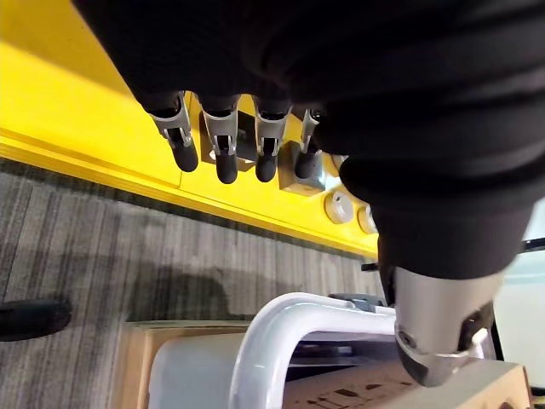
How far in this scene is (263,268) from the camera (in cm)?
73.0

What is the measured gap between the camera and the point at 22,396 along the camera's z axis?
0.392 m

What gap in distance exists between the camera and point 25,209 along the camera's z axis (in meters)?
0.453

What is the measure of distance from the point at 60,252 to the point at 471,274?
1.980 ft

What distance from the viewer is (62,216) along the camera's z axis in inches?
19.04

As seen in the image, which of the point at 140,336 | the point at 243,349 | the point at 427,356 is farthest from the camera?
the point at 140,336

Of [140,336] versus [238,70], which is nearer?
[238,70]

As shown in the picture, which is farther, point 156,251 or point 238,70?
point 156,251

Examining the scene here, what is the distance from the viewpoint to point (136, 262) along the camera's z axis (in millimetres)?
537

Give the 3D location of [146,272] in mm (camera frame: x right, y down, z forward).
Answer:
(-280, 126, 544)

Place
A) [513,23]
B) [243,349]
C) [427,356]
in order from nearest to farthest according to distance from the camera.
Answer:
[513,23]
[427,356]
[243,349]

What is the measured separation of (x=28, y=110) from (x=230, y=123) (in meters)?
0.344

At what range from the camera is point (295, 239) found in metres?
0.833

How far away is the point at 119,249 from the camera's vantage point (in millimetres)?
525

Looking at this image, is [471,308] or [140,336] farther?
[140,336]

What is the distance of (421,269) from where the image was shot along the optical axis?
0.229 ft

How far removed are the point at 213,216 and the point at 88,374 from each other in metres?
0.385

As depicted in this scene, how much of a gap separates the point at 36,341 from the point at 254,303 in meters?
0.426

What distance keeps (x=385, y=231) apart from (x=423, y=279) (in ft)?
0.057

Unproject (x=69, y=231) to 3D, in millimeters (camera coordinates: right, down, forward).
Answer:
(-392, 35, 483)

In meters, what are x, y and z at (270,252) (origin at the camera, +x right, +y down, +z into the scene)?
(-0.025, 0.119, 0.759)

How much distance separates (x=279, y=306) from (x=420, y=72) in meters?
0.170

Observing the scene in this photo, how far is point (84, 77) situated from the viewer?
1.197ft
